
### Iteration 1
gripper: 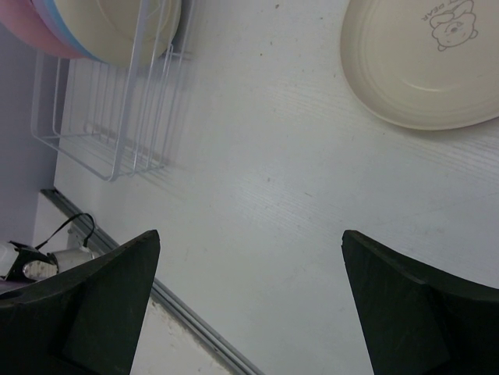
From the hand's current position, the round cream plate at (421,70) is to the right.

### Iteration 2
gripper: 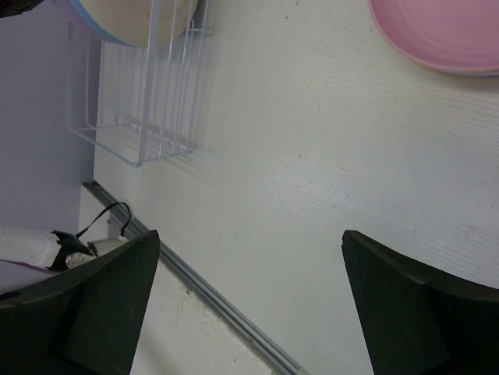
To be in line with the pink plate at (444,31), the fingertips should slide 6 in right.

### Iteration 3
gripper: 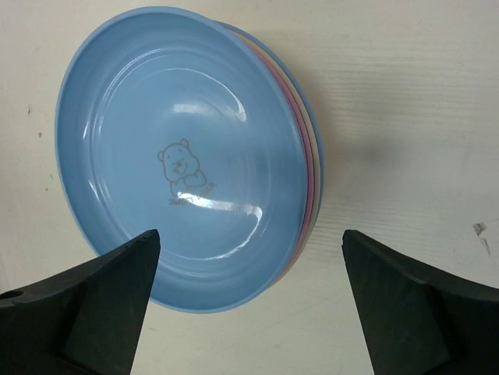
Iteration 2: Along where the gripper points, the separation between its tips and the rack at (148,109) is 11 in.
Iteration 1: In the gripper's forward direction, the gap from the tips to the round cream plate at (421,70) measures 8 in.
